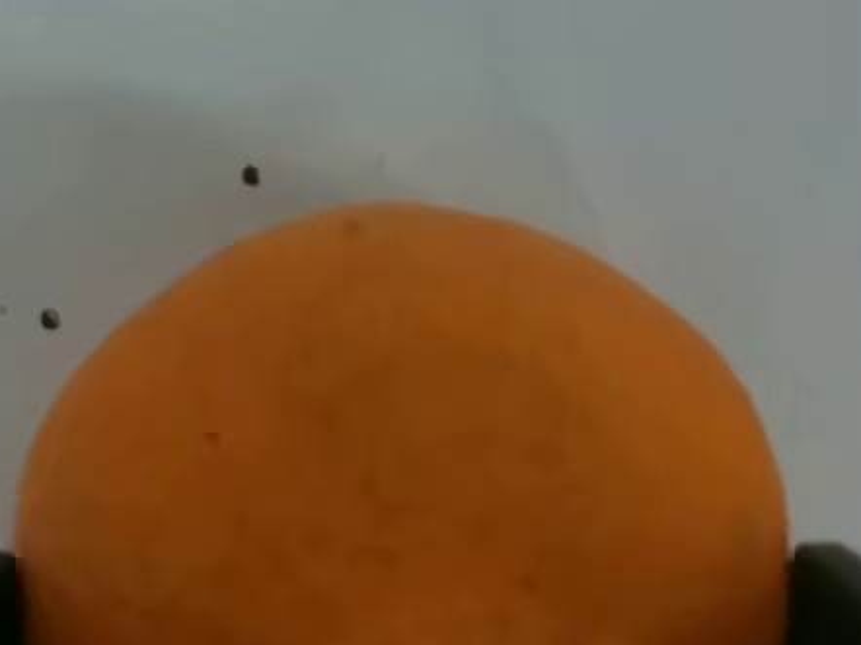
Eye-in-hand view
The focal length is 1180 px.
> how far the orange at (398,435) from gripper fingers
2.4 cm
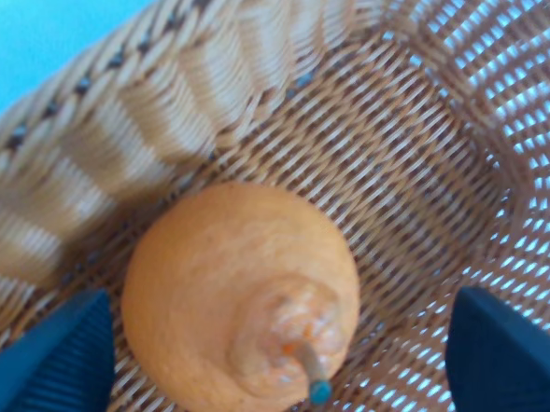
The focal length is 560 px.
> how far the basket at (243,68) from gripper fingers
10.3 cm
